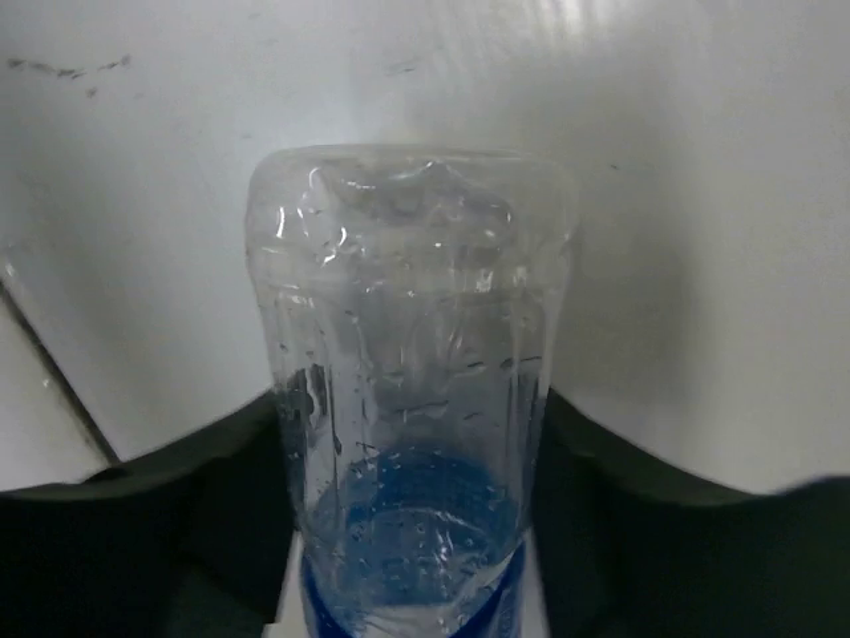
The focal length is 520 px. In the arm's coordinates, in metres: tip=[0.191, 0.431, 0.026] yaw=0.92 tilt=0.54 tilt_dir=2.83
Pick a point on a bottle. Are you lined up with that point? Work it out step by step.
Bottle: pixel (413, 293)
Where the gripper would land: (423, 367)
Error right in the picture: about 0.002 m
Error up in the picture: about 0.029 m
Picture right, in the arm's axes = (cos(yaw), sin(yaw)) = (cos(0.92), sin(0.92)) = (0.606, 0.796)
Picture up, in the arm's axes = (-sin(yaw), cos(yaw)) = (-0.796, 0.606)
Move = error right * picture right + error up * picture up = 0.002 * (0.606, 0.796) + 0.029 * (-0.796, 0.606) = (-0.022, 0.019) m
Target = tip + move = (0.191, 0.431) + (-0.022, 0.019) = (0.169, 0.450) m
Length of the move = sqrt((-0.022)^2 + 0.019^2) = 0.029 m
Lined up (within 0.02 m)? 0.029 >= 0.02, so no
